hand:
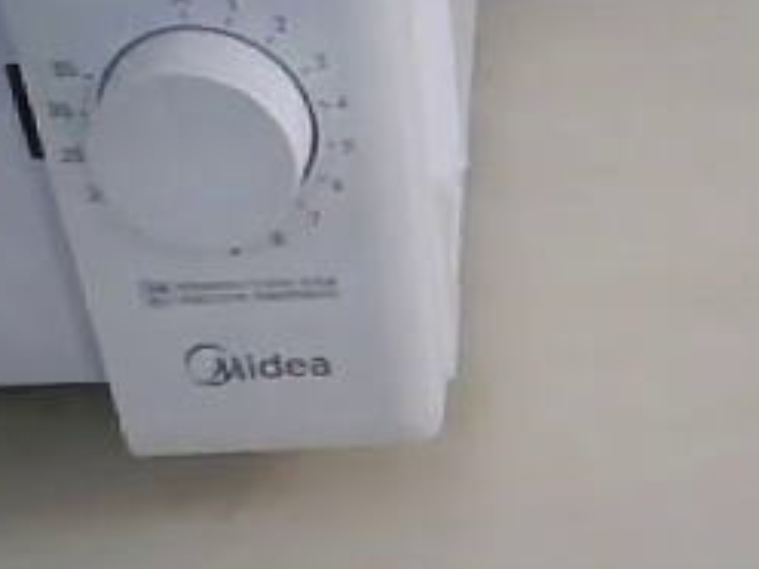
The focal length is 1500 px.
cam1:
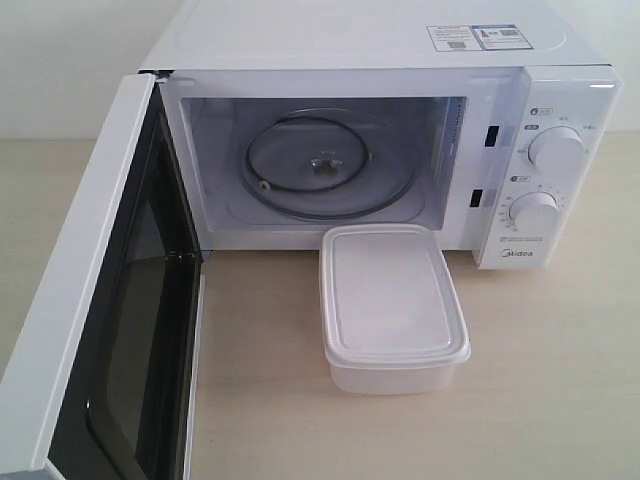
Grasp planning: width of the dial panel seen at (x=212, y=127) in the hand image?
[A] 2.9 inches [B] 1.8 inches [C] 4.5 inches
[B]

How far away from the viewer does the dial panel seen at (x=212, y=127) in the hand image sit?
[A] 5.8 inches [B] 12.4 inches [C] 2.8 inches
[B]

